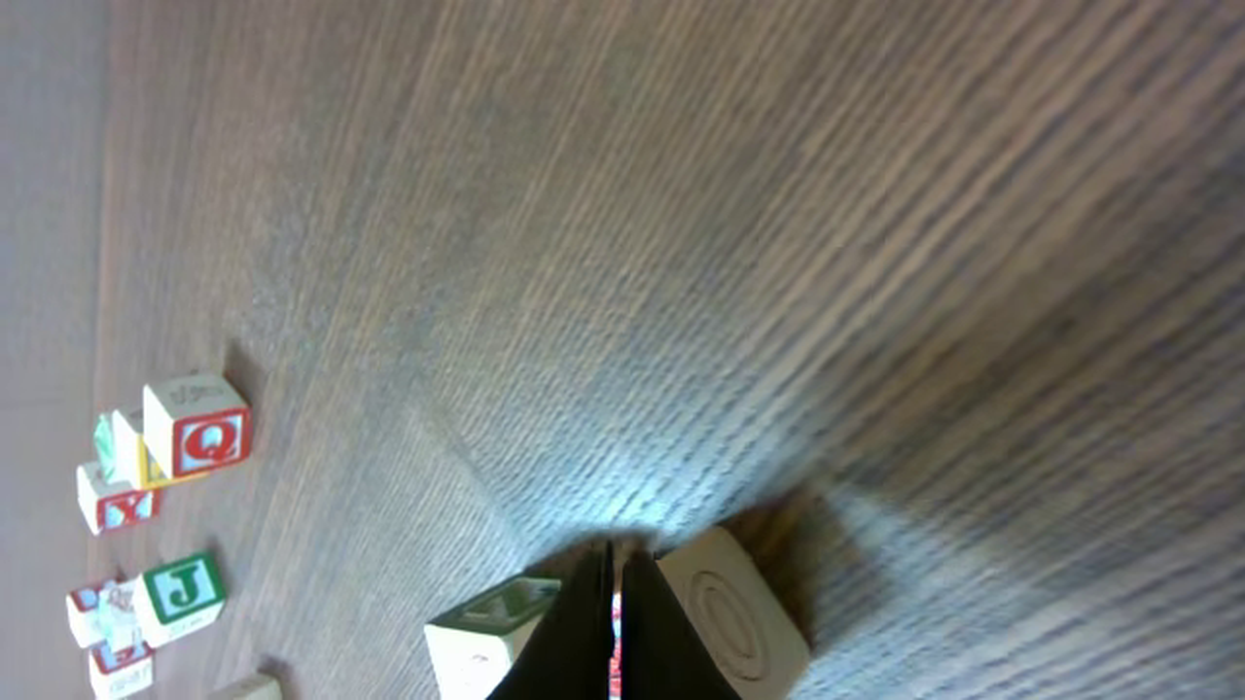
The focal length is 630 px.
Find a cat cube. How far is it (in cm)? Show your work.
Pixel: (179, 599)
Edges: (167, 564), (190, 632)
Size in pixels = √((190 - 167)² + (632 - 564)²) = 72 px
True size ≈ 3.6 cm
Distance from the camera = focal length × true size / size in pixels = 630 × 3.6 / 72 = 31.5 cm
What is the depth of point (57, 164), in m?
0.340
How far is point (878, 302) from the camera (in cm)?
10.0
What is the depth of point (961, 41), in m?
0.088
